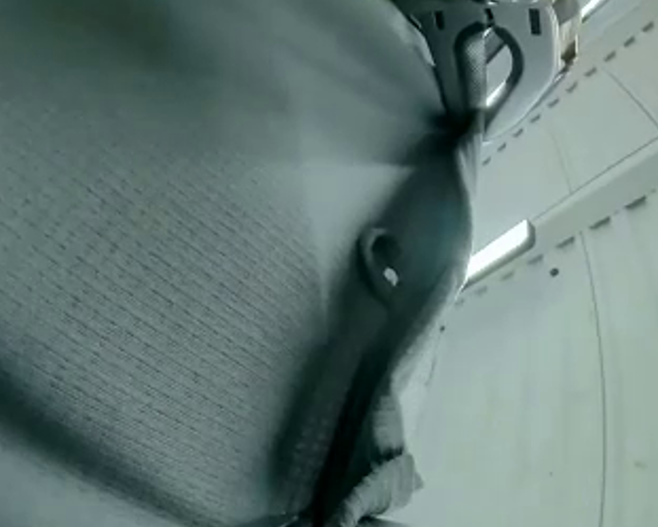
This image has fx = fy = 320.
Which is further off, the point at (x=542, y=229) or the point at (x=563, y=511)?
The point at (x=542, y=229) is deeper.
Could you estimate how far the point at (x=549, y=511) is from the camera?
About 0.88 m from the camera.
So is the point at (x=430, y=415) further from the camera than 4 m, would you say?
no
